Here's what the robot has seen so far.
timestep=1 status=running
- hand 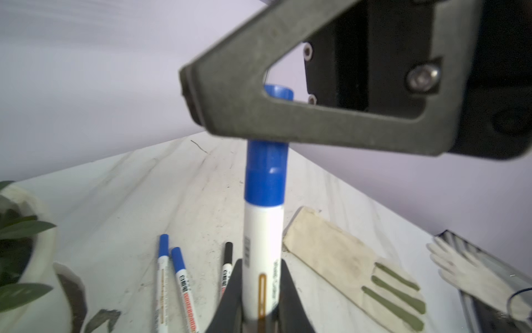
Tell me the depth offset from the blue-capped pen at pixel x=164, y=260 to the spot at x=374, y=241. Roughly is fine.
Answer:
160 mm
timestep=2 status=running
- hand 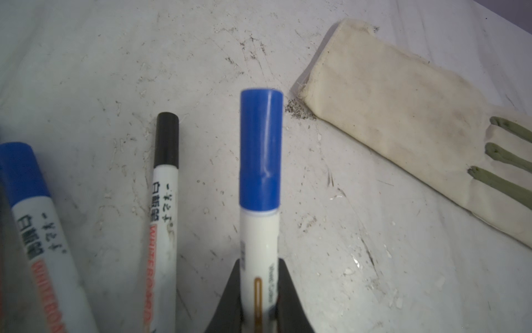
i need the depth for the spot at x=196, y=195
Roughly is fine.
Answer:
119 mm
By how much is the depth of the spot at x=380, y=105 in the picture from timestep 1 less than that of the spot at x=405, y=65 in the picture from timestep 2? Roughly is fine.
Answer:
115 mm
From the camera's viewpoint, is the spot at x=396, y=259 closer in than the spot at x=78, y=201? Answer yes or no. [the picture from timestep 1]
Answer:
no
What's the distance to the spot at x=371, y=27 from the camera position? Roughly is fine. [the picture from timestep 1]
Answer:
60 mm
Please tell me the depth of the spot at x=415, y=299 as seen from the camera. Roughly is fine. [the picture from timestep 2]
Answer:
119 mm
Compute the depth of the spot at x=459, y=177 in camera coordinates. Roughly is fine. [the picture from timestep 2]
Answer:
150 mm
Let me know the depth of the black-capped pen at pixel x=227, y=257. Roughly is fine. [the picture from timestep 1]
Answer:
293 mm
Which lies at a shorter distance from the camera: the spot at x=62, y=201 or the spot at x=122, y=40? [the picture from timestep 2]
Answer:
the spot at x=62, y=201
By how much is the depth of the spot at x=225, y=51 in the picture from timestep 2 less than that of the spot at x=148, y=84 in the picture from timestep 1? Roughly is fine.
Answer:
249 mm
